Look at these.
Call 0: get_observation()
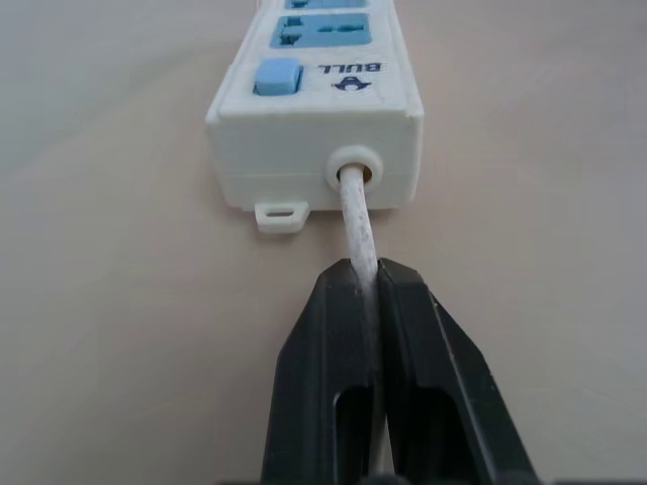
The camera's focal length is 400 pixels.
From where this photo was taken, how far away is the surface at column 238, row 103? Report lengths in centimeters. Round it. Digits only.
11
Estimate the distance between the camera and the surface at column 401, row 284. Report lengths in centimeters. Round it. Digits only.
8
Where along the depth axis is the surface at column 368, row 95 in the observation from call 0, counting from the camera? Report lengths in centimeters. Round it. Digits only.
11
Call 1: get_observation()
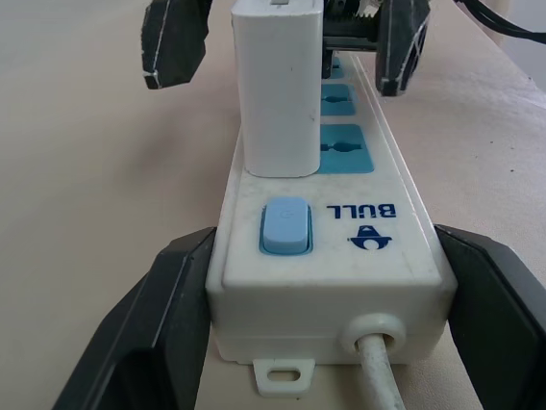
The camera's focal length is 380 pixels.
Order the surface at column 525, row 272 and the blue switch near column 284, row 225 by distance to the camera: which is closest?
surface at column 525, row 272
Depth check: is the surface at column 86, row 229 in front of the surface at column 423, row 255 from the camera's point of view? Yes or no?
No
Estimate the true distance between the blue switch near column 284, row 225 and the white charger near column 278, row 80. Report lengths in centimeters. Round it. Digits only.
4
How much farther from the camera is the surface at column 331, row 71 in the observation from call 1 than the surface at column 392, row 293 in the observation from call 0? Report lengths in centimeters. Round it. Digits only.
11
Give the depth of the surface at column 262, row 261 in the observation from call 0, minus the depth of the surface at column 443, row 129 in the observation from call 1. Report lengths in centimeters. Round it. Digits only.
-7
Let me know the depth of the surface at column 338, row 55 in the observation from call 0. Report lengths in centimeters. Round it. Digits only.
13
